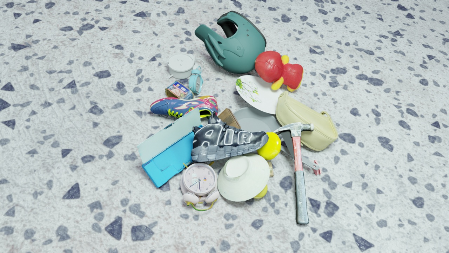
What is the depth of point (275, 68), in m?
1.22
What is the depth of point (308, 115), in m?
1.12
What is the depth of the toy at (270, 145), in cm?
105.1
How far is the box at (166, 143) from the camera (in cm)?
103.9
